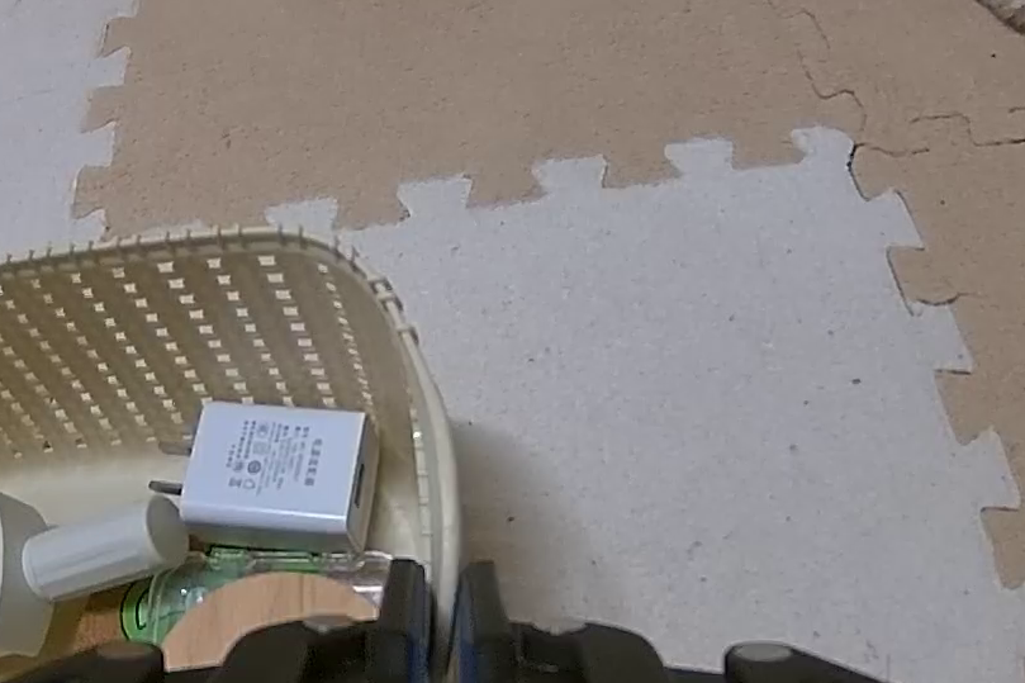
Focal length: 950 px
Query: Compared with the cream perforated plastic basket at [51, 376], is the white USB charger block at [284, 479] on the right or the left in the picture?
Result: Right
Query: With the white USB charger block at [284, 479] as the reference, is the cream perforated plastic basket at [51, 376] down or up on screen?
Result: Up
Query: At a 67mm opening, is the white USB charger block at [284, 479] narrow enough for the gripper fingers?
Result: Yes
